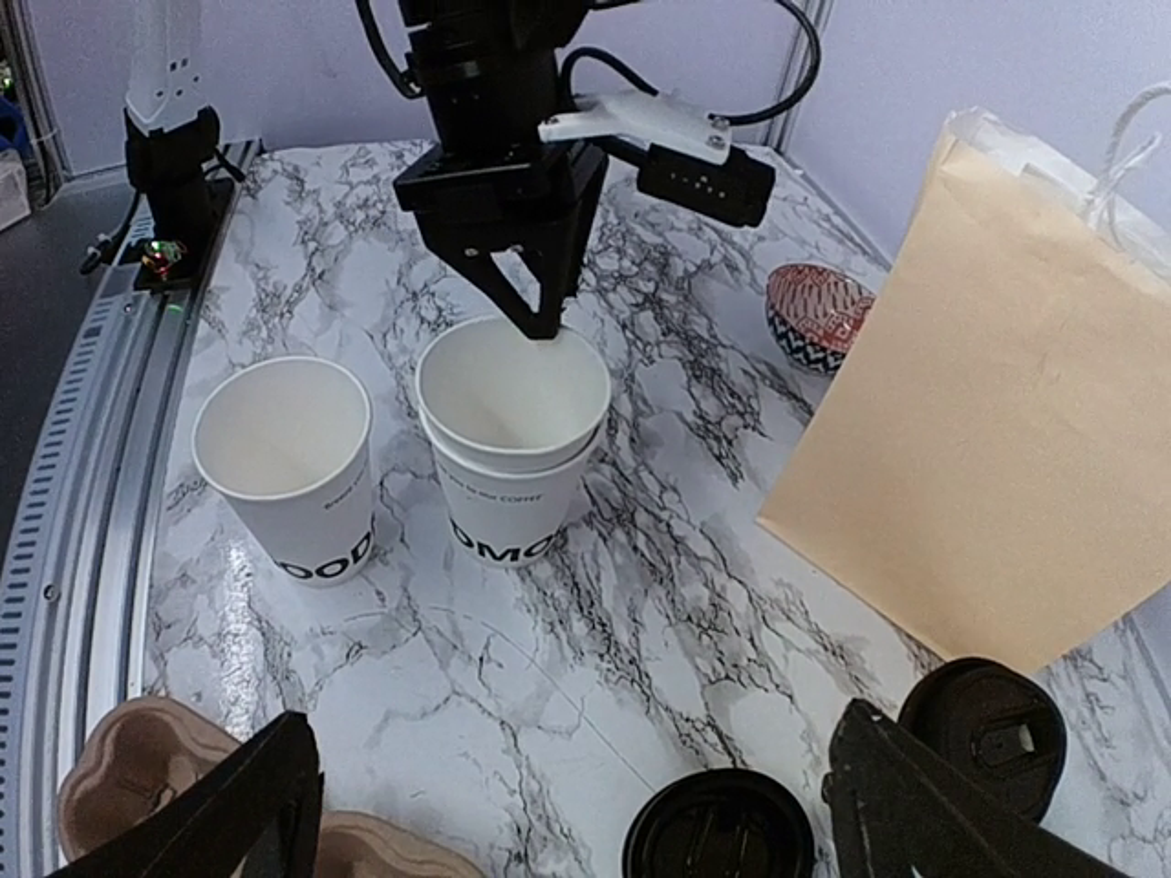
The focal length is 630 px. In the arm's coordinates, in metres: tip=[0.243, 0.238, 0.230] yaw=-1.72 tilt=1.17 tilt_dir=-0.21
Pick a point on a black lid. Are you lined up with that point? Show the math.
Black lid: pixel (729, 822)
Where the gripper would land, going straight down: (508, 842)
Offset right in the image ≈ 0.102 m
Offset up in the image ≈ 0.005 m
Image right, in the arm's axes = (cos(yaw), sin(yaw)) = (cos(-1.72), sin(-1.72)) = (-0.149, -0.989)
Image up, in the arm's axes = (-sin(yaw), cos(yaw)) = (0.989, -0.149)
Move = offset right × image right + offset up × image up = 0.102 × (-0.149, -0.989) + 0.005 × (0.989, -0.149) = (-0.010, -0.102) m
New position = tip + move = (0.243, 0.238) + (-0.010, -0.102) = (0.233, 0.136) m
Distance to move = √((-0.010)² + (-0.102)²) = 0.102 m
Lined up (within 0.02 m)? 0.102 ≥ 0.02, so no
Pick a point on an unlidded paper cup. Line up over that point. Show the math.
Unlidded paper cup: pixel (282, 430)
Where the gripper would land, going straight down: (508, 842)
Offset right in the image ≈ -0.130 m
Offset up in the image ≈ 0.181 m
Image right, in the arm's axes = (cos(yaw), sin(yaw)) = (cos(-1.72), sin(-1.72)) = (-0.149, -0.989)
Image up, in the arm's axes = (-sin(yaw), cos(yaw)) = (0.989, -0.149)
Move = offset right × image right + offset up × image up = -0.130 × (-0.149, -0.989) + 0.181 × (0.989, -0.149) = (0.198, 0.102) m
New position = tip + move = (0.243, 0.238) + (0.198, 0.102) = (0.441, 0.340) m
Distance to move = √(0.198² + 0.102²) = 0.223 m
Lined up already (within 0.02 m)? 0.223 ≥ 0.02, so no
